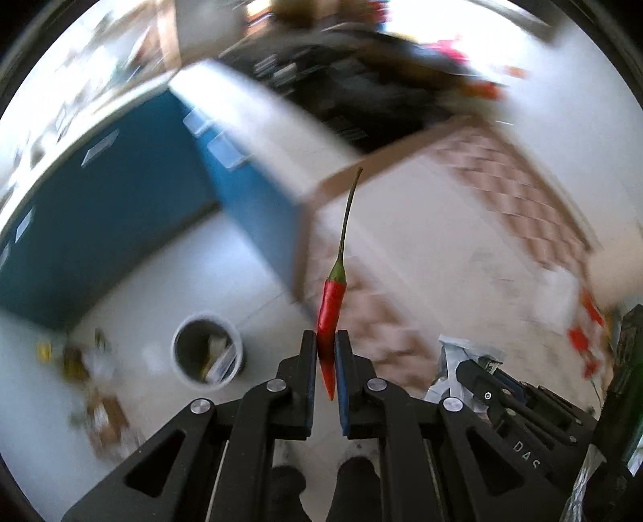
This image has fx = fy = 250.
> What is the depth value of the checkered cloth @ (515, 192)? In centimetres, please.
37.9 cm
> Please identify which of the red chili pepper @ (332, 309) and pixel (349, 166) is nearest the camera.
The red chili pepper @ (332, 309)
> Depth to the white bin @ (208, 351), please. In centimetres, please.
85.2 cm
> Which one is farther, camera-wise: pixel (321, 453) or the white table @ (442, 224)?
Pixel (321, 453)
> Let me know the depth of pixel (273, 66). In centimetres, please.
42.8 cm
> What depth would a depth sensor at the camera report for pixel (258, 231)? In centimetres, please.
68.5 cm
> What distance is pixel (260, 290) from the camera at? In centimetres, please.
105.5 cm
> Which one is less deep in the scene, pixel (156, 414) or pixel (287, 97)?
Pixel (287, 97)
